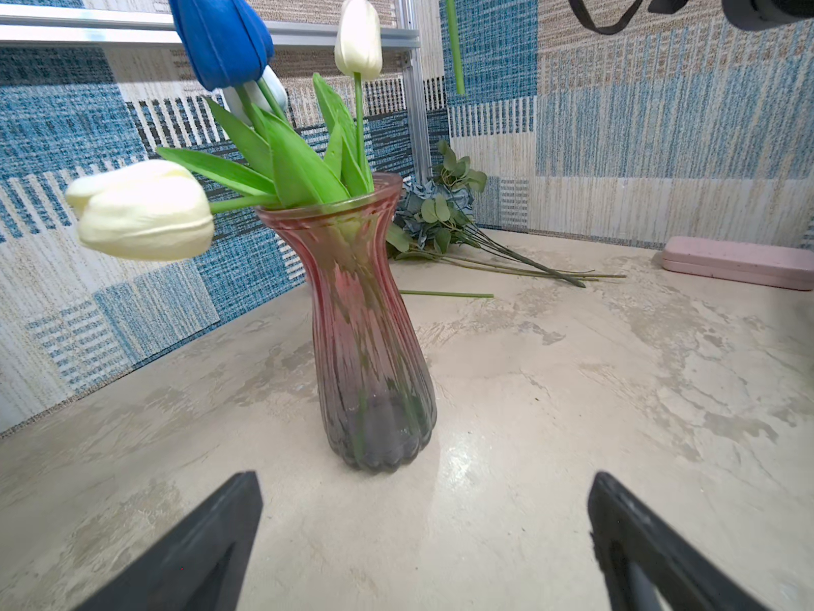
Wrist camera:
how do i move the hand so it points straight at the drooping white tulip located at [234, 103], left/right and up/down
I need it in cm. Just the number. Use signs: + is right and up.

-9.1, +9.1

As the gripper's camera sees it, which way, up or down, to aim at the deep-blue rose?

up

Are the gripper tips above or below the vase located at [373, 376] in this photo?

below

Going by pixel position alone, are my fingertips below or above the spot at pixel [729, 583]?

above

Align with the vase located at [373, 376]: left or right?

left

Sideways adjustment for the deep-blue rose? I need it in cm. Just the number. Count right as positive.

-8.3

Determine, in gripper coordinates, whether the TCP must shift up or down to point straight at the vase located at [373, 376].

down

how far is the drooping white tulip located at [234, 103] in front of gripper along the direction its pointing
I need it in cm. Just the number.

13.5

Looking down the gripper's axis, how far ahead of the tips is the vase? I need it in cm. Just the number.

14.4

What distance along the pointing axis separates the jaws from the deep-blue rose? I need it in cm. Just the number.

11.8

